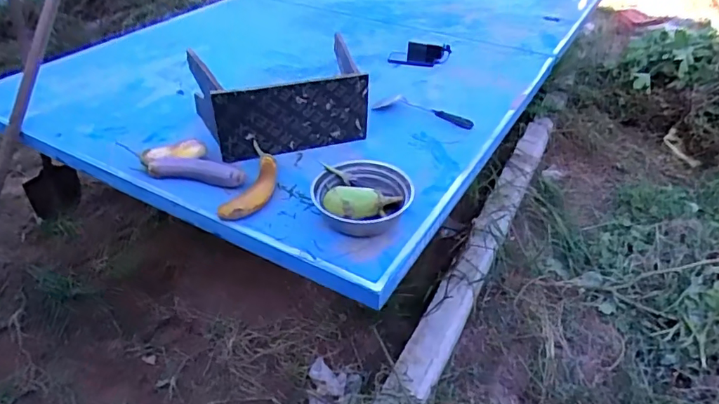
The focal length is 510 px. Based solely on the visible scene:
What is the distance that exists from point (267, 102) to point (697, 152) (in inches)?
72.56

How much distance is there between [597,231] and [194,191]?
141.9 centimetres

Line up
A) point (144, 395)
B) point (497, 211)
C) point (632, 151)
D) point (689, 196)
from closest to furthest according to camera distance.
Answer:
point (144, 395) → point (497, 211) → point (689, 196) → point (632, 151)

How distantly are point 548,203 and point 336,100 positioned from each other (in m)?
1.039

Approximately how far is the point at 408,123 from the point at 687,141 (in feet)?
4.737

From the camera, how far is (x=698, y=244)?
1.707 meters

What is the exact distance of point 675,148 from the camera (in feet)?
7.285

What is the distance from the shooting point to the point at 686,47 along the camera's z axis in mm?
2171

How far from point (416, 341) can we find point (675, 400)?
0.671 meters

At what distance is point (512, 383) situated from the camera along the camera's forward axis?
1.408 metres

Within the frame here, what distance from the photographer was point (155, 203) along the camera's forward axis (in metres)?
1.172

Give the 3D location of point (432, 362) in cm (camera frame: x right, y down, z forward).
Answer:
(19.5, 42.6, 135.6)

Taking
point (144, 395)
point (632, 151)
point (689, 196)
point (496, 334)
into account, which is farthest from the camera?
point (632, 151)

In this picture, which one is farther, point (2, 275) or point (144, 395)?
point (2, 275)

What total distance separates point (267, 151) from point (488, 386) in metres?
0.874

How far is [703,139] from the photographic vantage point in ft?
6.772

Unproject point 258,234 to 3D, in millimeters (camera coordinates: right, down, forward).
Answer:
(-211, 68, 1062)

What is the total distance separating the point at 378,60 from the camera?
164.8 cm

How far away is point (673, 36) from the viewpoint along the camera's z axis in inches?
89.57

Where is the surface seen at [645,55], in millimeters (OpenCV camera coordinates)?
(1314, -672, 2343)

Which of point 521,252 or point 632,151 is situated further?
point 632,151

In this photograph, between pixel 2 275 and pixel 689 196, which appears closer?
pixel 2 275

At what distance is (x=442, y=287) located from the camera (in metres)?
1.538
